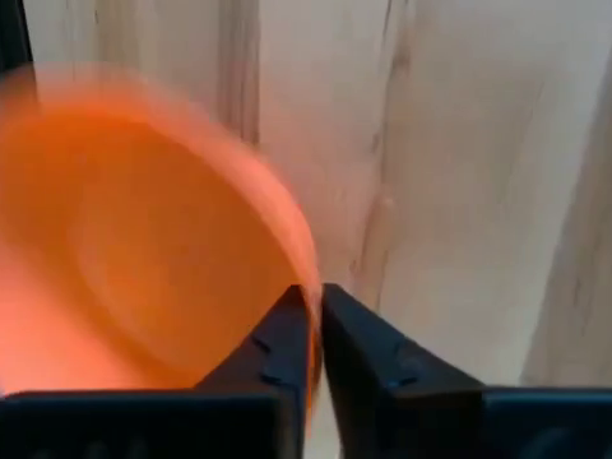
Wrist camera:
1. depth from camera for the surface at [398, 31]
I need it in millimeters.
110 mm
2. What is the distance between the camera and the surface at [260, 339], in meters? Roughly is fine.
0.07 m
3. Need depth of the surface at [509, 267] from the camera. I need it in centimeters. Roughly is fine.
12 cm
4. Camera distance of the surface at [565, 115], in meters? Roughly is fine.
0.10 m
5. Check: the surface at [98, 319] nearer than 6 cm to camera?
no
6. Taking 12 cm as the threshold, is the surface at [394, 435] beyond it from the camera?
no
